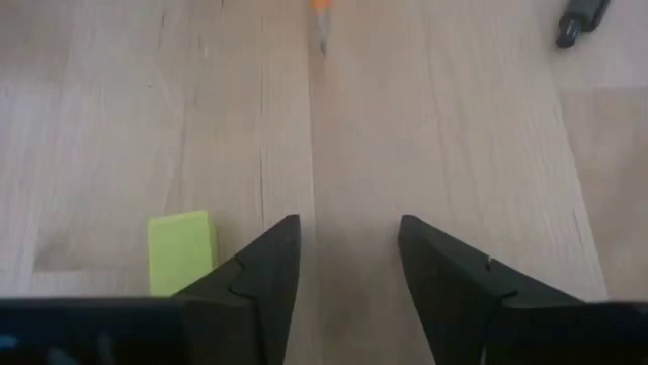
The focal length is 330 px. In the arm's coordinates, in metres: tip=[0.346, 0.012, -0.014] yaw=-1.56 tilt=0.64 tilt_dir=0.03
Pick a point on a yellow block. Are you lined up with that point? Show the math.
Yellow block: at (181, 249)
Spot straight below the gripper: (356, 238)
Gap right in the image ~ -0.054 m
Gap up in the image ~ -0.004 m
Image right, in the arm's axes = (cos(yaw), sin(yaw)) = (cos(-1.56), sin(-1.56)) = (0.011, -1.000)
Image up, in the arm's axes = (-sin(yaw), cos(yaw)) = (1.000, 0.011)
Move = gap right * image right + gap up * image up = -0.054 * (0.011, -1.000) + (-0.004) * (1.000, 0.011) = (-0.005, 0.054) m
New position = tip + move = (0.346, 0.012) + (-0.005, 0.054) = (0.341, 0.066) m
Distance to move = sqrt((-0.005)**2 + 0.054**2) = 0.054 m
Lined up (within 0.02 m)? 0.054 >= 0.02, so no
